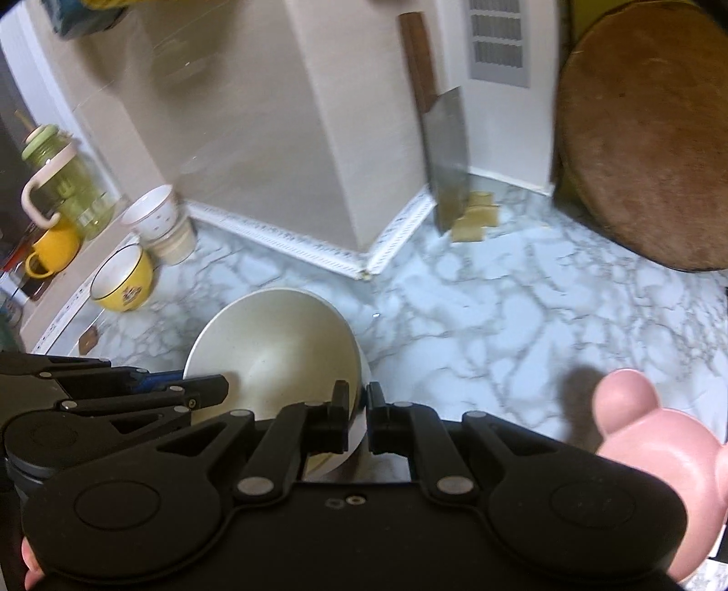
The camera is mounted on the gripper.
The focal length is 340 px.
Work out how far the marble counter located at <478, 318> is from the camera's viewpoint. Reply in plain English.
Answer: That's 372 mm.
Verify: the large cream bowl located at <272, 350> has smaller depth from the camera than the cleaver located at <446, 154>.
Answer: Yes.
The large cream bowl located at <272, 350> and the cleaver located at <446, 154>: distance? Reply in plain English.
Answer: They're about 331 mm apart.
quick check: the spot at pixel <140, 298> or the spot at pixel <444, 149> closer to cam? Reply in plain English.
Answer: The spot at pixel <444, 149>, I think.
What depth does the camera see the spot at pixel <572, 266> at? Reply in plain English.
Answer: It's 385 mm away.
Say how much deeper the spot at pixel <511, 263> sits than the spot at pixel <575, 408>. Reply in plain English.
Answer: Just about 127 mm.
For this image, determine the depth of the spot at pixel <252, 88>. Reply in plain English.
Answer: Roughly 249 mm from the viewpoint.
